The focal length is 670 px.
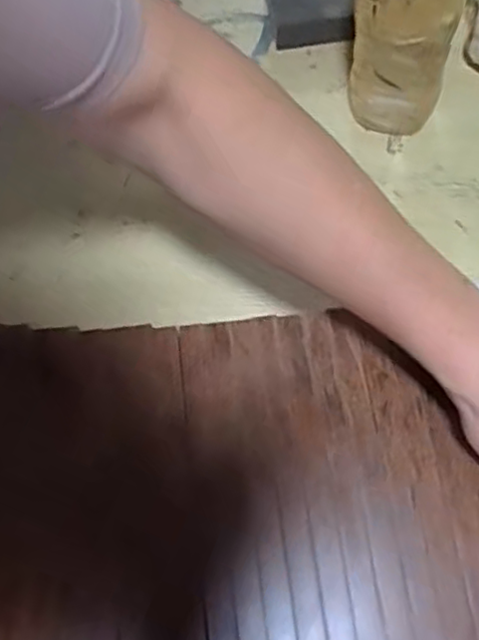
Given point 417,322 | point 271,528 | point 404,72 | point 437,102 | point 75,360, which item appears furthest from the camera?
point 437,102

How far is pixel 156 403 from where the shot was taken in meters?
0.404

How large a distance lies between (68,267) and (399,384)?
268mm

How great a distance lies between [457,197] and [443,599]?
304mm

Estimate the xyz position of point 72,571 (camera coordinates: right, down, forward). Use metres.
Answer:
(-0.091, 0.138, 0.363)

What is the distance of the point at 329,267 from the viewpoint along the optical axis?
1.123ft

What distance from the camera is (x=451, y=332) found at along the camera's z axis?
326 mm

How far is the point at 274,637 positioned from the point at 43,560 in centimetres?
13.2

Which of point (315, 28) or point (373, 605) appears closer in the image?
point (373, 605)

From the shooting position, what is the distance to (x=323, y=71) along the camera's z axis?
1.939 ft

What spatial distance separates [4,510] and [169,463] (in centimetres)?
9.5

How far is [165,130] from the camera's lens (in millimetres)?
326

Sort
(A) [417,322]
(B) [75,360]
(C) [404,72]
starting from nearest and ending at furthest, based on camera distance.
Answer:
(A) [417,322], (B) [75,360], (C) [404,72]

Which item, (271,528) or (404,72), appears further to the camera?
(404,72)

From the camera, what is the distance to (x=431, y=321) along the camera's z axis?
32.8 centimetres

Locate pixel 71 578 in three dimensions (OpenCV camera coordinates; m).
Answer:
(-0.091, 0.141, 0.362)

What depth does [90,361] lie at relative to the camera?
41.7 cm

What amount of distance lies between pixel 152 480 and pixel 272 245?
151 millimetres

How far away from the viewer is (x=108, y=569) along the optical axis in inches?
14.33

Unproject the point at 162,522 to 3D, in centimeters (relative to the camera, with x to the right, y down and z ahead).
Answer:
(-4.3, 11.5, 37.4)

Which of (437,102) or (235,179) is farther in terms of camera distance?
(437,102)

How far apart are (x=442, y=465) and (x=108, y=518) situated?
19.2 cm

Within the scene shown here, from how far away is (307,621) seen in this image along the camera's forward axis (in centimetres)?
34.9
